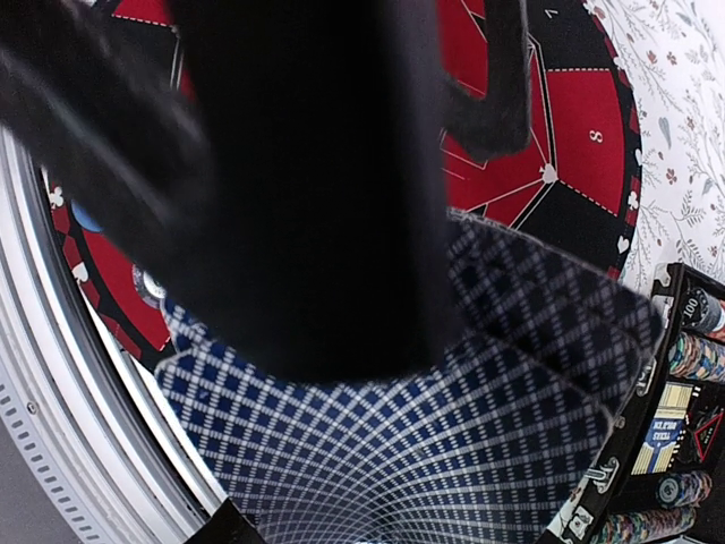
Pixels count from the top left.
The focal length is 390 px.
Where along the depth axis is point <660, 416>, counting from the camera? I'd say 26.3 cm.
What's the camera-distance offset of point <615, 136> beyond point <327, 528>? 20.1 cm, approximately.
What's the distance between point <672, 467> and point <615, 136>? The distance is about 33.9 cm.
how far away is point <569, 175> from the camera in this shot It's about 26.2 cm away.
